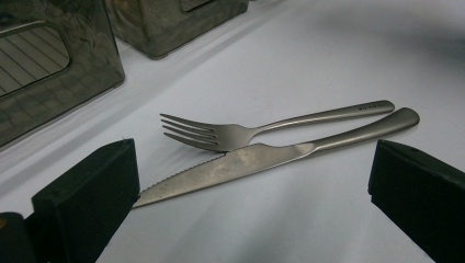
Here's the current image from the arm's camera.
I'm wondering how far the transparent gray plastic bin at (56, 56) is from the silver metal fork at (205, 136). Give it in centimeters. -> 15.8
